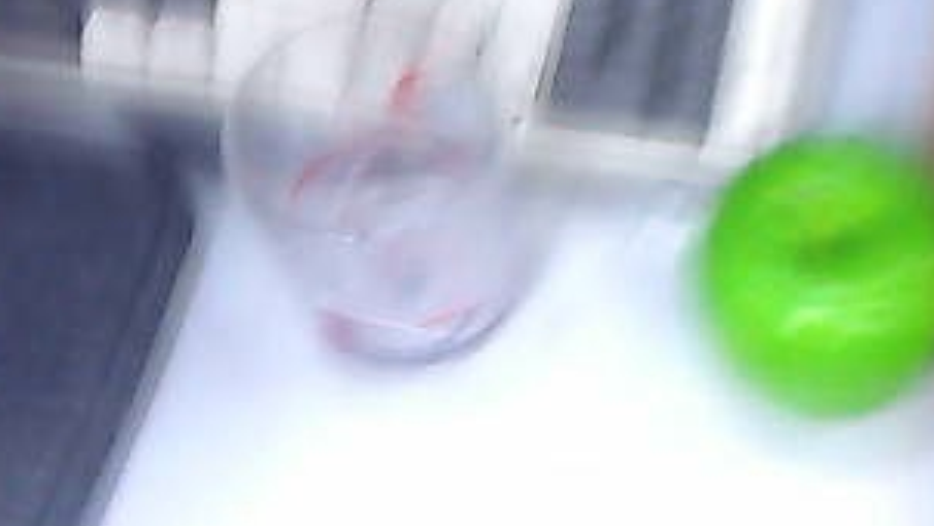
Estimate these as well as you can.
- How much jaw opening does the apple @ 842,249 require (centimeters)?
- Approximately 7.7 cm.
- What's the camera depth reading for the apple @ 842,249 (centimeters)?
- Approximately 38.5 cm.
